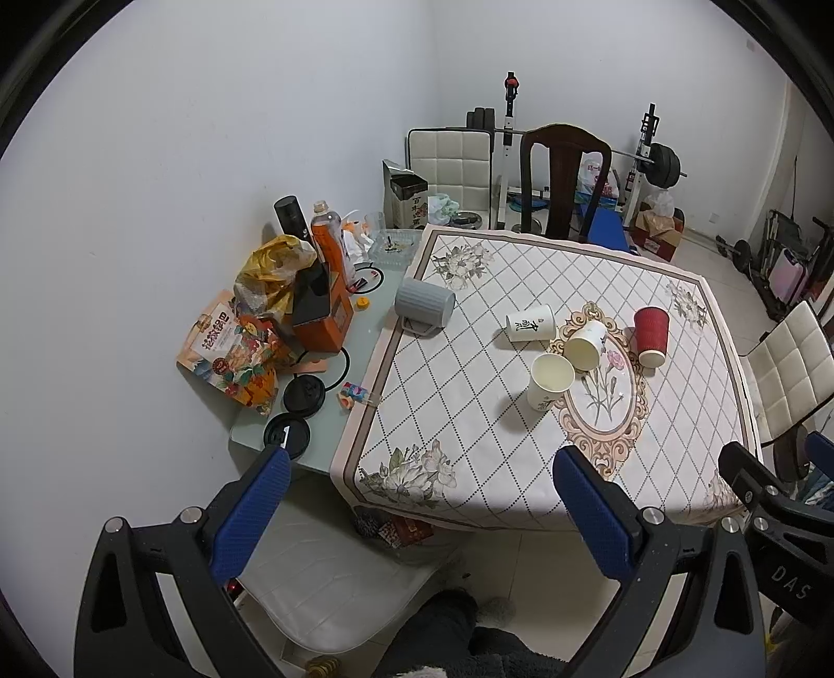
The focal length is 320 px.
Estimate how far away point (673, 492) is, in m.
0.39
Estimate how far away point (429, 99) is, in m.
1.50
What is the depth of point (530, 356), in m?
0.59
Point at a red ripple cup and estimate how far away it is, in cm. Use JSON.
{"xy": [650, 321], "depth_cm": 52.9}
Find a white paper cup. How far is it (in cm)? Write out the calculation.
Position in the image: (534, 323)
Opposite edges: (528, 308), (532, 340)
Span in the image = √((532 - 528)² + (340 - 308)²) = 32 px
Actual span ≈ 6.1 cm
Distance = focal length · actual span / span in the image = 320 · 6.1 / 32 = 61.0 cm
